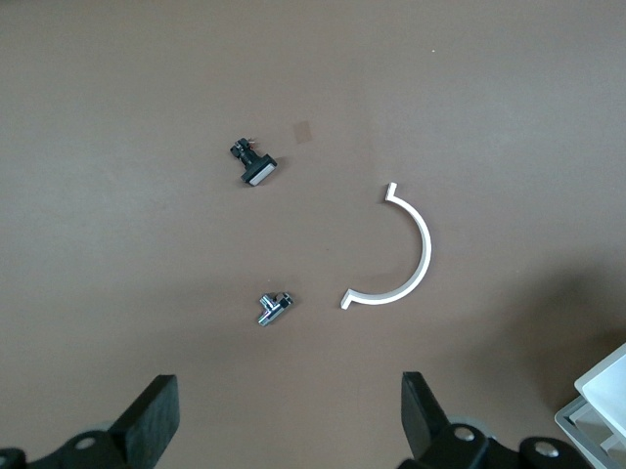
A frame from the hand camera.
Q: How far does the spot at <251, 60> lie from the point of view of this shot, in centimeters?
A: Roughly 54.1 centimeters.
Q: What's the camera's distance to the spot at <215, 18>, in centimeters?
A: 53.8 centimeters from the camera.
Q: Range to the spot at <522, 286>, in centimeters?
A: 55.3 centimeters, roughly.
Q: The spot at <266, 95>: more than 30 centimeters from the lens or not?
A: Yes.
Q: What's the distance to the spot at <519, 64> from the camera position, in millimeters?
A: The camera is 524 millimeters from the spot at <519, 64>.
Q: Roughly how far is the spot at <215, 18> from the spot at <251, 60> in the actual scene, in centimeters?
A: Close to 7.9 centimeters.
